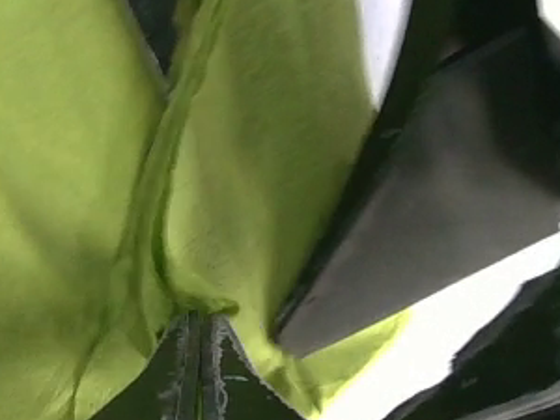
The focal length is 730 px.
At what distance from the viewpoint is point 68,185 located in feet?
0.425

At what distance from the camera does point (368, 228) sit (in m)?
0.159

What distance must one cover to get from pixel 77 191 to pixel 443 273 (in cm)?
9.1

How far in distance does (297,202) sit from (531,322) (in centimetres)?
6.9

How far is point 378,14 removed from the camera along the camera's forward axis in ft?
0.637

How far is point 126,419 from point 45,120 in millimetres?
58

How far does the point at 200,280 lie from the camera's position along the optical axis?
153 millimetres

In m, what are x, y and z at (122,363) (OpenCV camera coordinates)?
(-0.034, 0.033, 0.152)

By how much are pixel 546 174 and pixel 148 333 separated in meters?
0.091

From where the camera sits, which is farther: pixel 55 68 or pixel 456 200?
pixel 456 200

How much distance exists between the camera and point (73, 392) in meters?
0.143

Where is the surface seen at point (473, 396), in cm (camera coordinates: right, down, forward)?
(3.2, 3.1, 12.3)

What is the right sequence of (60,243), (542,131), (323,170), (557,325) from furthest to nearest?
(323,170)
(542,131)
(60,243)
(557,325)

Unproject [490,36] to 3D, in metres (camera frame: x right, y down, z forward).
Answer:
(0.036, -0.030, 0.131)

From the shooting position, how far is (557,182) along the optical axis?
0.542ft

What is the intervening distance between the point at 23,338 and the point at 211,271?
4.3 centimetres

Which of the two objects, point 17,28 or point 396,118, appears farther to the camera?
point 396,118

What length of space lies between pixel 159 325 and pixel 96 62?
5.5 cm

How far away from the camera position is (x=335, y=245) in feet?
0.532

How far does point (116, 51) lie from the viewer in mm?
131

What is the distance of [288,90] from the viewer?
160 mm

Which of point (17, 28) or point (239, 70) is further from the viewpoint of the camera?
point (239, 70)

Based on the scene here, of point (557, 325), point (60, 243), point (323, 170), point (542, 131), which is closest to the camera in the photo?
point (557, 325)
